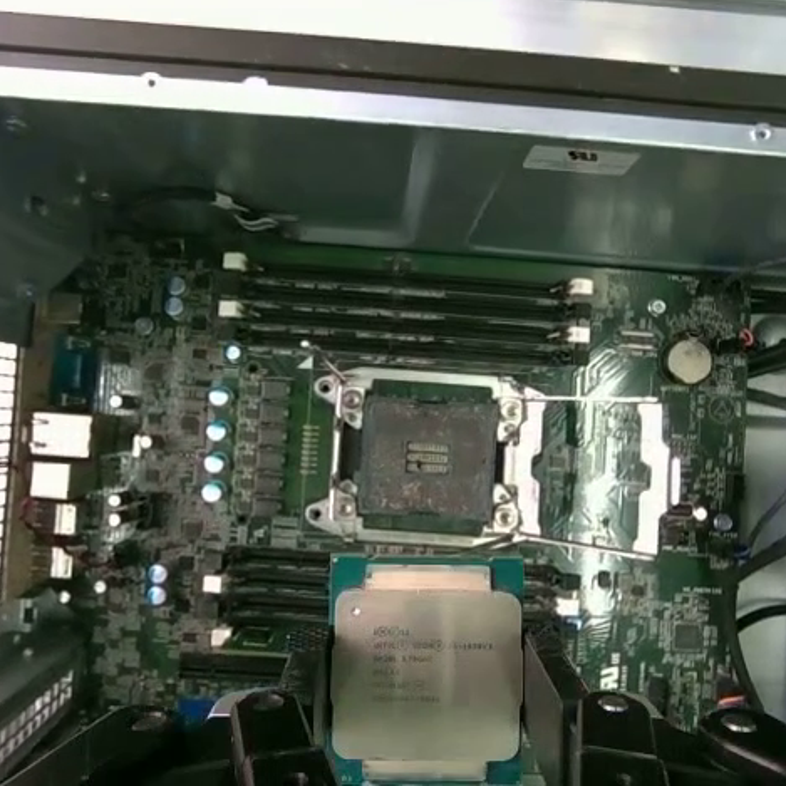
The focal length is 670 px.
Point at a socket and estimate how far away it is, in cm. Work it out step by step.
Position in the image: (428, 461)
Opposite edges: (335, 453), (534, 462)
Apparent size = √((534 - 335)² + (462 - 453)²) = 199 px
True size ≈ 8.6 cm
Depth = focal length × true size / apparent size = 670 × 8.6 / 199 = 29.0 cm
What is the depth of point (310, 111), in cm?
14.7
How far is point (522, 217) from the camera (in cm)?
24.3
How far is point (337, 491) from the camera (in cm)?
28.8
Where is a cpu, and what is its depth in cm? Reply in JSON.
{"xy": [424, 671], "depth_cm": 14.8}
